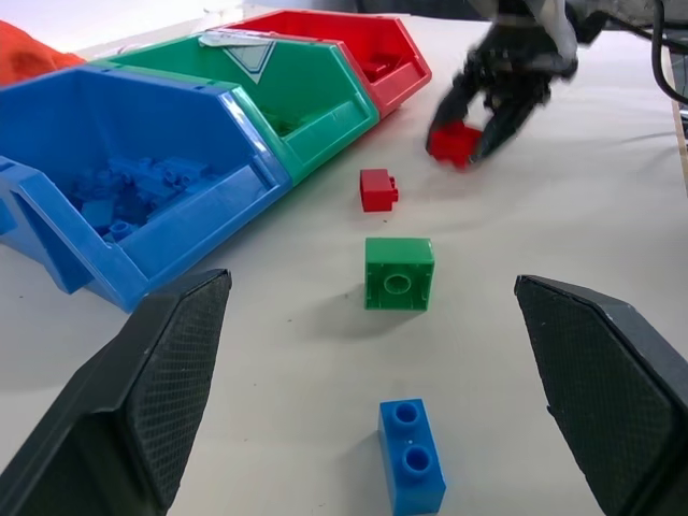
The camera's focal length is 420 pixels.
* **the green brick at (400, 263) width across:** 3 centimeters
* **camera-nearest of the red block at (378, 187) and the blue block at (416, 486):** The blue block
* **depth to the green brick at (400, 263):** 20 centimeters
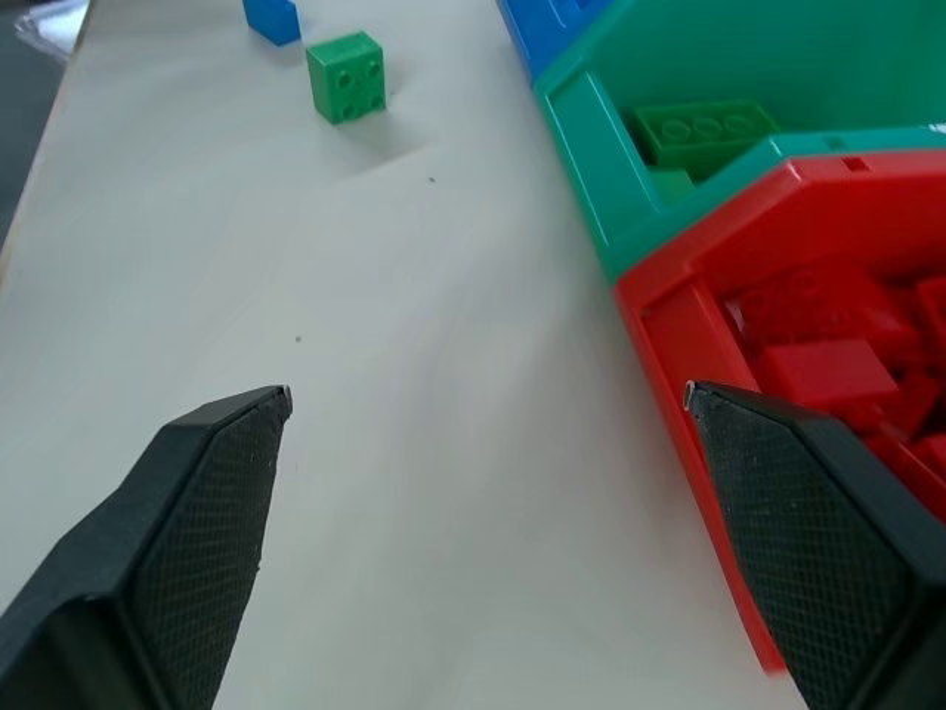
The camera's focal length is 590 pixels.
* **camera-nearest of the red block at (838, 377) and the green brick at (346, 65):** The red block
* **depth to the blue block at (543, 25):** 28 centimeters
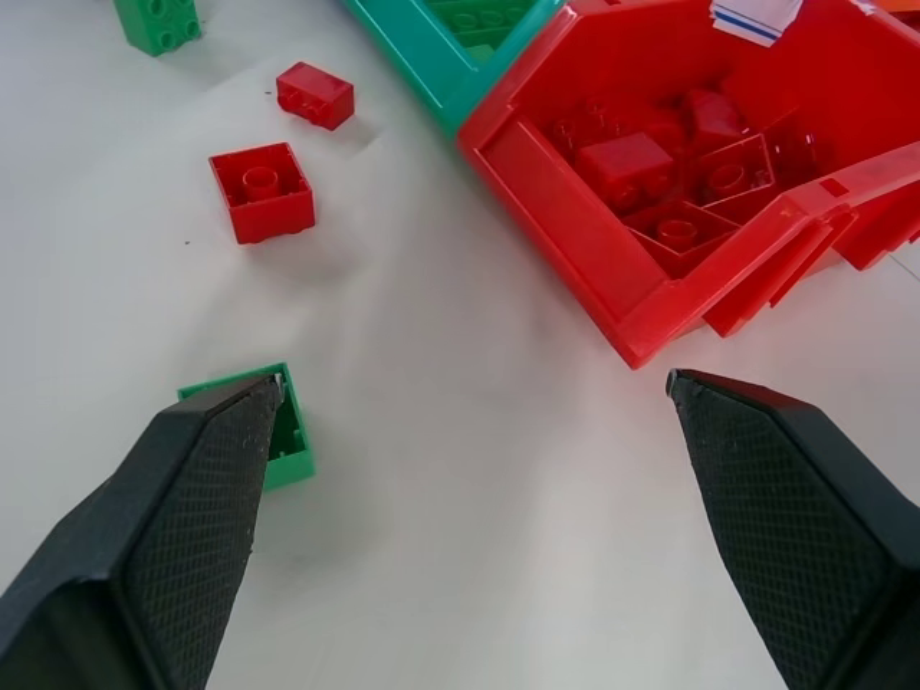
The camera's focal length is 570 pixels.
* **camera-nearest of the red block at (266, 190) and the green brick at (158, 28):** The red block
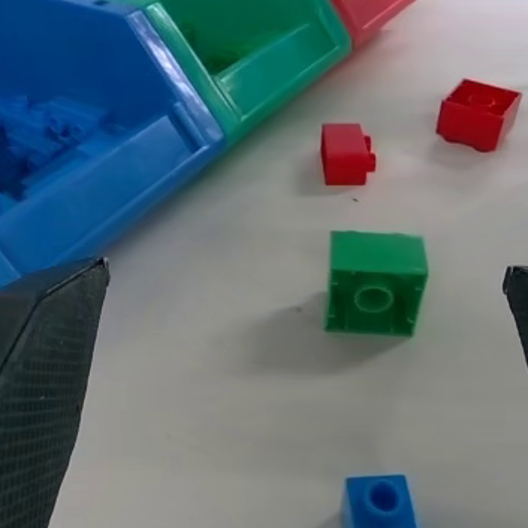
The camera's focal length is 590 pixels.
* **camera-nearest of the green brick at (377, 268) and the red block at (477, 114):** The green brick
